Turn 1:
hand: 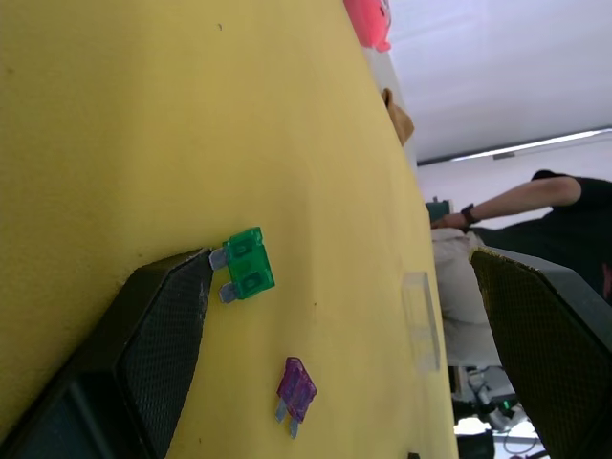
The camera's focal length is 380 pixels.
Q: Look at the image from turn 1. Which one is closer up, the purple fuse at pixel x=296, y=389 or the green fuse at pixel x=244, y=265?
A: green fuse
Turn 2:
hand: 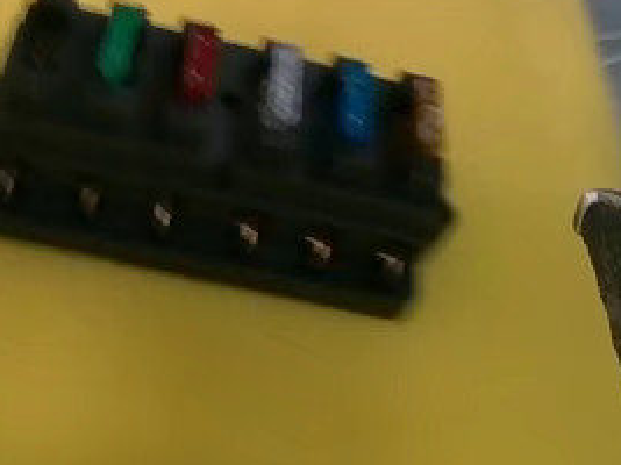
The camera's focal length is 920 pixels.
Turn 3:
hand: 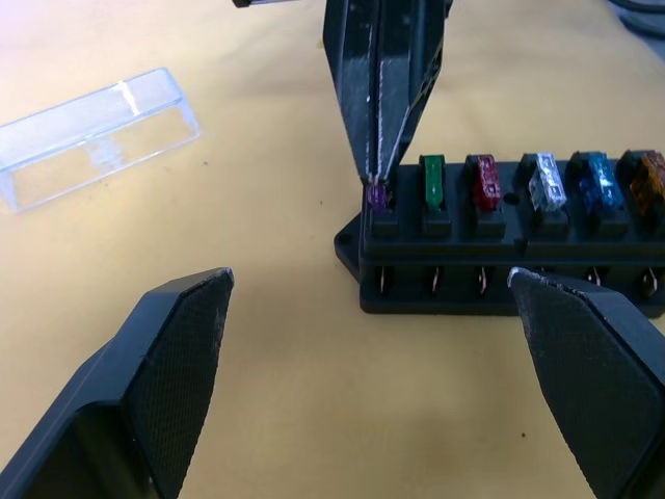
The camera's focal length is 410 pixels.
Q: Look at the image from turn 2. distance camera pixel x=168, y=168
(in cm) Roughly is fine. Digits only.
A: 17
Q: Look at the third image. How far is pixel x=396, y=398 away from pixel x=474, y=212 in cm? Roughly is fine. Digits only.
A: 6
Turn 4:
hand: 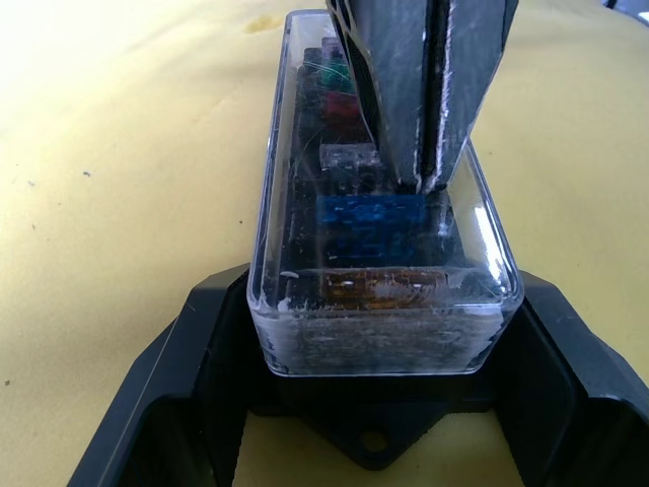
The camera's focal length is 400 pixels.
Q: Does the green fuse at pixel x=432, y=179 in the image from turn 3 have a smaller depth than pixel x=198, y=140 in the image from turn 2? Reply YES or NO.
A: YES
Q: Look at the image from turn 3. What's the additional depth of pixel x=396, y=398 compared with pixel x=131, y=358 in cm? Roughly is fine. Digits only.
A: 6
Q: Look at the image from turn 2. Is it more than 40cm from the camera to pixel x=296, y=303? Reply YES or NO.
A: NO
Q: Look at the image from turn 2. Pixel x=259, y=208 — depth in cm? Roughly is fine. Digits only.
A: 18
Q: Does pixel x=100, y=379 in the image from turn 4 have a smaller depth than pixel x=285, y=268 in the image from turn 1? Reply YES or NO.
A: YES
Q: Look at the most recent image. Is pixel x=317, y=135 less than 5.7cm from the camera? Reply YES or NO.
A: NO
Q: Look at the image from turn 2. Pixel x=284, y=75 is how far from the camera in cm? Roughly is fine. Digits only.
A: 19
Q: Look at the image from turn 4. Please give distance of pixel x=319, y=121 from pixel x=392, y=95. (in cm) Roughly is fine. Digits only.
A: 3
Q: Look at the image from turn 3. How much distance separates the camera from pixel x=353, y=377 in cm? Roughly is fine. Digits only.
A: 13
